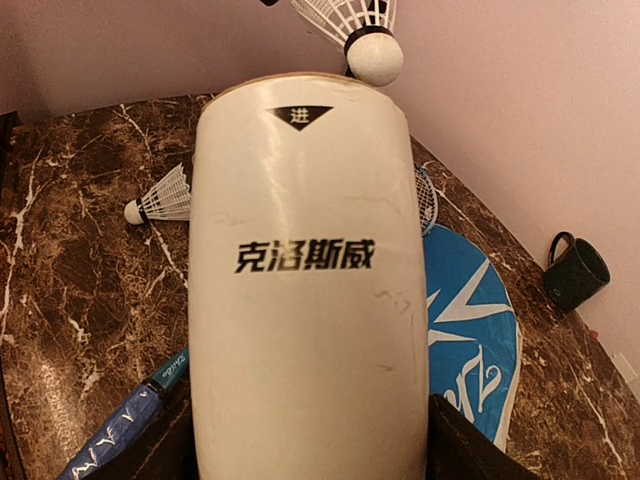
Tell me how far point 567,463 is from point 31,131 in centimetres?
84.9

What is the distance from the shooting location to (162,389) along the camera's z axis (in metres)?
0.22

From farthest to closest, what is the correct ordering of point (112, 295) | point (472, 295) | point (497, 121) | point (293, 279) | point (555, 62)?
1. point (497, 121)
2. point (555, 62)
3. point (472, 295)
4. point (112, 295)
5. point (293, 279)

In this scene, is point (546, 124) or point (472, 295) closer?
point (472, 295)

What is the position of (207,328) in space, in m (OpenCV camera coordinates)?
(-0.021, 0.018, 0.066)

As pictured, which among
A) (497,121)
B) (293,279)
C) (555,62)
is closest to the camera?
(293,279)

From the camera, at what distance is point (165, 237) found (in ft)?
1.10

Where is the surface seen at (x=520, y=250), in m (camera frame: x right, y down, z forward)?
(0.352, 0.016, 0.501)

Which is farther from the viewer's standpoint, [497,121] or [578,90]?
[497,121]

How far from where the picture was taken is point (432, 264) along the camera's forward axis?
397 mm

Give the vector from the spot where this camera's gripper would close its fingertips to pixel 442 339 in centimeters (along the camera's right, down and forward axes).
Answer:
(13.5, 4.9, 23.2)

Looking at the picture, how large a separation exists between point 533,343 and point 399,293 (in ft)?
1.41

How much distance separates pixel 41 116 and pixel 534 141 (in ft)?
2.76

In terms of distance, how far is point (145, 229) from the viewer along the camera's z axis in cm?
33.4

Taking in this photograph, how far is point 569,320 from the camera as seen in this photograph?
424 millimetres

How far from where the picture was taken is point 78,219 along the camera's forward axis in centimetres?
31.5

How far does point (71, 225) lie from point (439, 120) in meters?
0.64

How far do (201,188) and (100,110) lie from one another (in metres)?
0.53

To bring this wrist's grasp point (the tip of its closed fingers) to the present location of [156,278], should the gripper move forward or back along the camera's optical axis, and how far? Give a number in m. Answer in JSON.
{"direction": "forward", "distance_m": 0.208}

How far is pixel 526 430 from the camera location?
0.940ft

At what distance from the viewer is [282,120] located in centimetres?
6.5

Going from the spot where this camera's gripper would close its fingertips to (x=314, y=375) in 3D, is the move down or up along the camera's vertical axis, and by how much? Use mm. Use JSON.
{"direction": "up", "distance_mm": 27}

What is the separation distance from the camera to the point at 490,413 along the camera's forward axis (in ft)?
0.87

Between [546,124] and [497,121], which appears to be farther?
[497,121]

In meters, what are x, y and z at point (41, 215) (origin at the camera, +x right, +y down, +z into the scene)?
(-0.302, -0.028, 0.301)

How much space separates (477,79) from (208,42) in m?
0.50

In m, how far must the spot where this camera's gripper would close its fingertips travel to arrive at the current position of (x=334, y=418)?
0.04
